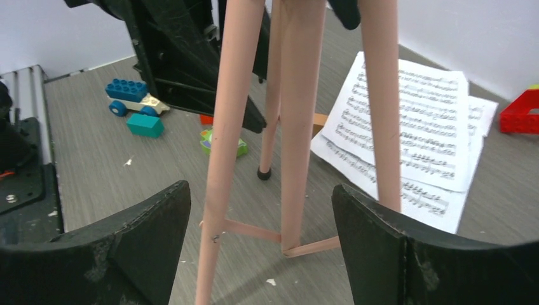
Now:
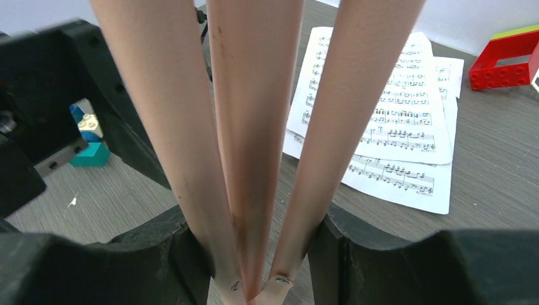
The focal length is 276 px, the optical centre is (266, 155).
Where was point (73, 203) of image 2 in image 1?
[128, 163]
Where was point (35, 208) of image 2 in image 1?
[97, 162]
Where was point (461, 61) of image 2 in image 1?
[495, 104]
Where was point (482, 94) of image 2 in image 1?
[509, 137]
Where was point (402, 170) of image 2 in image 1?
[419, 190]
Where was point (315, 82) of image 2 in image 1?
[353, 100]
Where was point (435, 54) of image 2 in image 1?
[470, 94]
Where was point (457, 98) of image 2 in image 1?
[484, 137]
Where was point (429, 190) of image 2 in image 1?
[441, 212]
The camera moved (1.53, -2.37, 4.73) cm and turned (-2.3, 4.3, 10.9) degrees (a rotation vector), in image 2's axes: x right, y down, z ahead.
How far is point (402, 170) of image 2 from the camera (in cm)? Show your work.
Match in image 1: (419, 190)
Lens distortion: small
Corrected for the turn = (419, 190) rotated by (2.3, -4.3, -10.9) degrees = (395, 151)
Shift in y = 151 − 170 = -19 px
Pixels from centre = 151 − 155 = -4 px
Depth = (focal length × move down − pixels from centre × move ahead) / shift = (276 × (-2.37) − (-4) × 4.73) / (-19) = (-654.12 − (-18.92)) / (-19) = -635.2 / (-19) = 33.4 cm
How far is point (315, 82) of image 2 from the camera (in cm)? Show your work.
Match in image 1: (353, 100)
Lens distortion: small
Corrected for the turn = (353, 100) rotated by (2.3, -4.3, -10.9) degrees = (319, 76)
Shift in y = 76 − 82 = -6 px, too small to triangulate
Depth by eye ≈ 43.5 cm
